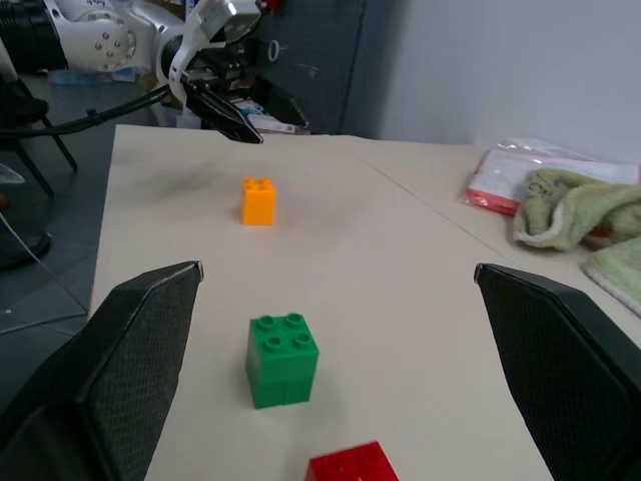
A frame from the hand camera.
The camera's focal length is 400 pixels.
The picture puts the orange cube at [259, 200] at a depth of three hundred seventy-eight millimetres.
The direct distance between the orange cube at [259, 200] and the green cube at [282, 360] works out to two hundred eleven millimetres.
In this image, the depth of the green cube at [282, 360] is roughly one hundred ninety-five millimetres.
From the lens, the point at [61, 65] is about three hundred twenty-eight millimetres away.
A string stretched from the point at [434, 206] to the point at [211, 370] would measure three hundred eighty-nine millimetres.
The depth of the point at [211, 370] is two hundred twenty-eight millimetres.
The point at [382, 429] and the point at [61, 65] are three hundred seventy millimetres apart.
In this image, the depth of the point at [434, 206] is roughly five hundred twenty-seven millimetres.
